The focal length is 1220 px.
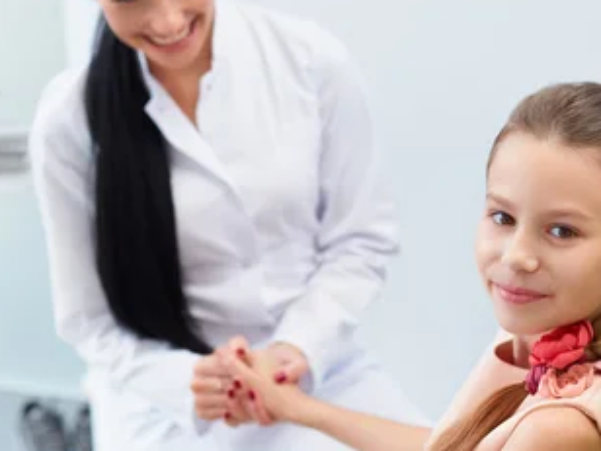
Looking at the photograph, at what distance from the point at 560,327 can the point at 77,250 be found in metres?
0.94

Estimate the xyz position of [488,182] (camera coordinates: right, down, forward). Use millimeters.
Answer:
(168, -38, 1084)

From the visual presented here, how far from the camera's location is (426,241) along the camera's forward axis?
194 centimetres

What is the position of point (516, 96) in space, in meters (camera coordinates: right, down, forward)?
(0.33, -0.19, 1.84)

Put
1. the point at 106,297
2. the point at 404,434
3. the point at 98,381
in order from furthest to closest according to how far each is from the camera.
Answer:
the point at 98,381, the point at 106,297, the point at 404,434

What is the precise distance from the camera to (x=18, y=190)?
7.96 ft

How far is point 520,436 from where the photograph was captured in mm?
992

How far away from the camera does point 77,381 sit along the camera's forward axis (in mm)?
2773

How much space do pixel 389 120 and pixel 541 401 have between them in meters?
0.95

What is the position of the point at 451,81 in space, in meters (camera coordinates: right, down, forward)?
(0.23, -0.22, 1.86)

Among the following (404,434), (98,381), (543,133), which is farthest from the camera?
(98,381)

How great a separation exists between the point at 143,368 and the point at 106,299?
0.12 meters

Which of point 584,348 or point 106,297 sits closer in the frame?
point 584,348

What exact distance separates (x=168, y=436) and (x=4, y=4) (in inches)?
42.4

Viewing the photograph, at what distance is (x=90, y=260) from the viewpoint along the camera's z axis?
1823 millimetres

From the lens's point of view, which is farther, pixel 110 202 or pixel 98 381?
pixel 98 381

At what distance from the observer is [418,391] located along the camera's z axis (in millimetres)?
1996

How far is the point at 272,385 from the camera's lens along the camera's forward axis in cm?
168

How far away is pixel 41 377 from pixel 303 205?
1.19 meters

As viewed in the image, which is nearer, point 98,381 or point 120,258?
point 120,258

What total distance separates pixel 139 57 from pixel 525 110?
84 centimetres

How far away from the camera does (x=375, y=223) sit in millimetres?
1853

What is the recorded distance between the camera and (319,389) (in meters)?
1.82
